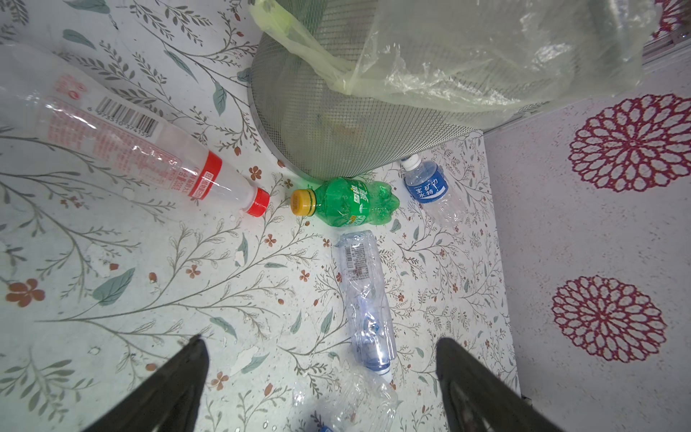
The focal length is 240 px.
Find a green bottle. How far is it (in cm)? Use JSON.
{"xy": [352, 203], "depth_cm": 30.1}
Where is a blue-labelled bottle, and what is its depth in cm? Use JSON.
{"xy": [429, 188], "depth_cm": 43.3}
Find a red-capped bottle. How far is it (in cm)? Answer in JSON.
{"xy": [123, 145], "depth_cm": 17.8}
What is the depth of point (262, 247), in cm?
28.2
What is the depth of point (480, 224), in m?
0.604
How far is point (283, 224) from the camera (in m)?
0.303
